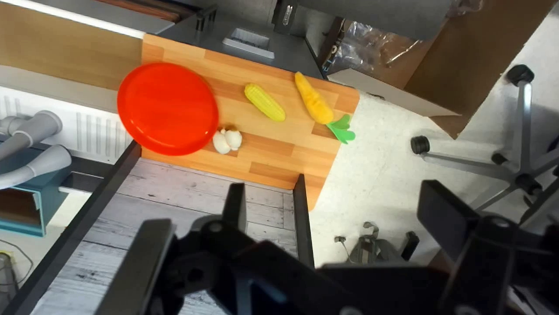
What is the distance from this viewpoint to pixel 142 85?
22.66 inches

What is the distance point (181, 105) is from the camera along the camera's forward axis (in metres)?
0.60

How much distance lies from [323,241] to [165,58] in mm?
1160

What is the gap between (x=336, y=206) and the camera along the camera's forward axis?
137.7cm

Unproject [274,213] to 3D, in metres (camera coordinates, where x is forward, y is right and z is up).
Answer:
(0.614, -0.009, -0.107)

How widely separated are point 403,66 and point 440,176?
0.50m

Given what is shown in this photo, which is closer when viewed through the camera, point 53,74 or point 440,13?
point 440,13

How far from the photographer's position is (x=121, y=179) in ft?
1.81

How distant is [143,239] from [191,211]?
47.4cm

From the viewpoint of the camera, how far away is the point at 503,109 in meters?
1.16

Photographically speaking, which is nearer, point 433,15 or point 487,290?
point 487,290

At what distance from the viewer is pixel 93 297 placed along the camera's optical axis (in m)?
0.39

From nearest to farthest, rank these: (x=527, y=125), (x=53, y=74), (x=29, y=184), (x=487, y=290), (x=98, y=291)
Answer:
1. (x=487, y=290)
2. (x=98, y=291)
3. (x=29, y=184)
4. (x=53, y=74)
5. (x=527, y=125)

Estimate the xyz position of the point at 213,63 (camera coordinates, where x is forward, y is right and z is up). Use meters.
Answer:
(0.559, -0.114, 0.163)

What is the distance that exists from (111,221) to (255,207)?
24.3 cm

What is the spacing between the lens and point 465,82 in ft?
2.83

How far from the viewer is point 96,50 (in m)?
0.64

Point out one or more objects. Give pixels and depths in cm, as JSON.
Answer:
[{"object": "light-brown wooden counter", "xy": [280, 145], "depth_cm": 63.9}, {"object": "tapering yellow-orange carrot plushie", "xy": [313, 101], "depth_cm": 56.7}, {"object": "round orange-red plate", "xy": [167, 108], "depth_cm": 60.1}]
